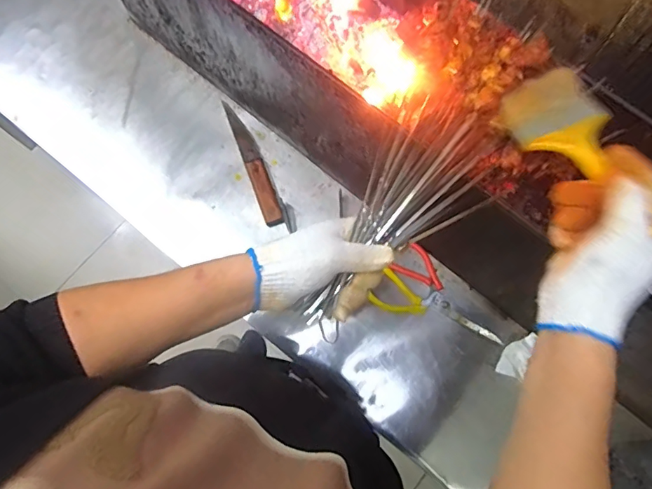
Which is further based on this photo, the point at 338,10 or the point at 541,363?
the point at 338,10

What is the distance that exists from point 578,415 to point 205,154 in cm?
63.7

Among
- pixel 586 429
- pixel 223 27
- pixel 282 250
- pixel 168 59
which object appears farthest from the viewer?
pixel 168 59

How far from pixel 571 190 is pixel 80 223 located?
200.3cm

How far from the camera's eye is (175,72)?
824mm

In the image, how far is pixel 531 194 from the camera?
0.605 m

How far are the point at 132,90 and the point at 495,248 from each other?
0.642m

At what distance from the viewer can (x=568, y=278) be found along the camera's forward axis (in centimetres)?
38.2

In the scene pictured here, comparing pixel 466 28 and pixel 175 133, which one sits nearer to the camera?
pixel 466 28

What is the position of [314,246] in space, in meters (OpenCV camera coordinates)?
(-0.011, 0.002, 0.447)

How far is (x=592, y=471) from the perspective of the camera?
0.347m

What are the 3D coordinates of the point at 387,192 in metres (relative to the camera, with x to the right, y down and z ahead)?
(0.062, -0.053, 0.492)

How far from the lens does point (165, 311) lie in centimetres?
42.8

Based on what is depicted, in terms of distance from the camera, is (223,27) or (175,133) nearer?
(223,27)

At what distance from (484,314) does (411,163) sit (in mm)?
333

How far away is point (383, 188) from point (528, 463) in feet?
0.894

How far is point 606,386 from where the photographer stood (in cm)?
35.8

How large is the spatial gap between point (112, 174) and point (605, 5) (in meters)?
0.855

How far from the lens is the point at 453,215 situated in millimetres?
499

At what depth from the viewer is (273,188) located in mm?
772

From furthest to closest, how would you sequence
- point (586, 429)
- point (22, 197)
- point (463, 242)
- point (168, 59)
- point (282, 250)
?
point (22, 197) → point (168, 59) → point (463, 242) → point (282, 250) → point (586, 429)

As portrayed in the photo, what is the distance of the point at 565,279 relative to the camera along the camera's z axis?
0.387 m

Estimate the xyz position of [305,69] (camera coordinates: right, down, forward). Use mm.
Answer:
(-24, -201, 561)
